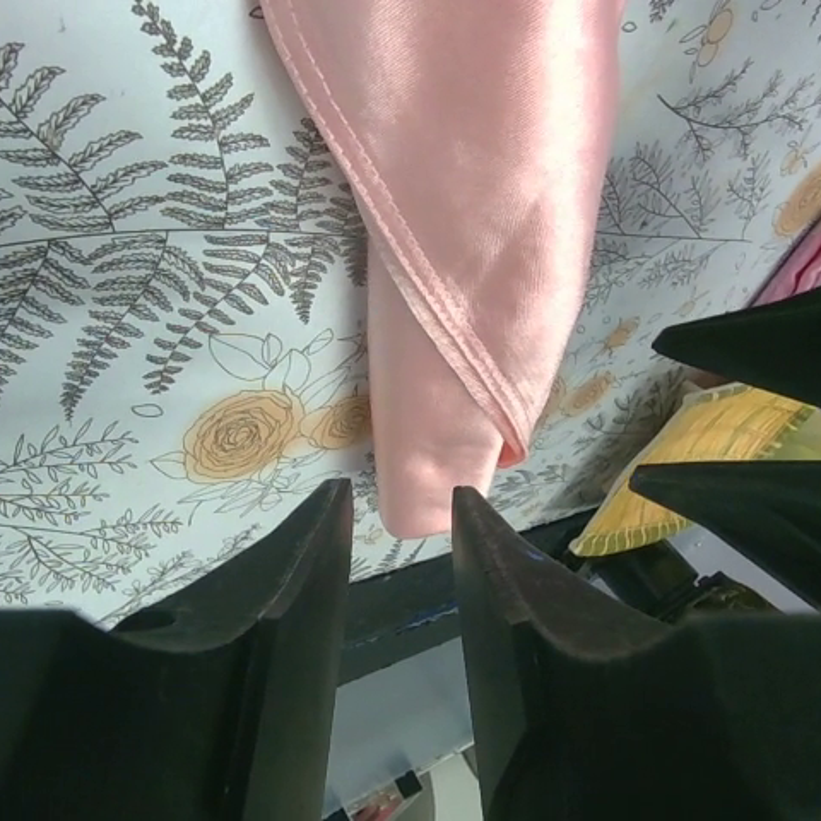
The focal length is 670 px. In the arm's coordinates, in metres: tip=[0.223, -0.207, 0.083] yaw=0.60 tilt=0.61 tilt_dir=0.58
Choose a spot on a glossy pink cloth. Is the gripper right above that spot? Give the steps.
Glossy pink cloth: pixel (462, 112)
Spot straight below the gripper: (262, 326)
Gap right in the image ≈ 0.040 m
Gap up in the image ≈ 0.062 m
Image right, in the arm's axes = (cos(yaw), sin(yaw)) = (cos(0.60), sin(0.60)) = (0.825, 0.565)
Image up, in the arm's axes = (-sin(yaw), cos(yaw)) = (-0.565, 0.825)
Move = gap right × image right + gap up × image up = 0.040 × (0.825, 0.565) + 0.062 × (-0.565, 0.825) = (-0.002, 0.074) m
New position = tip + move = (0.223, -0.207) + (-0.002, 0.074) = (0.221, -0.133) m
Length of the move = √((-0.002)² + 0.074²) = 0.074 m
Lined up (within 0.02 m)? 0.074 ≥ 0.02, so no
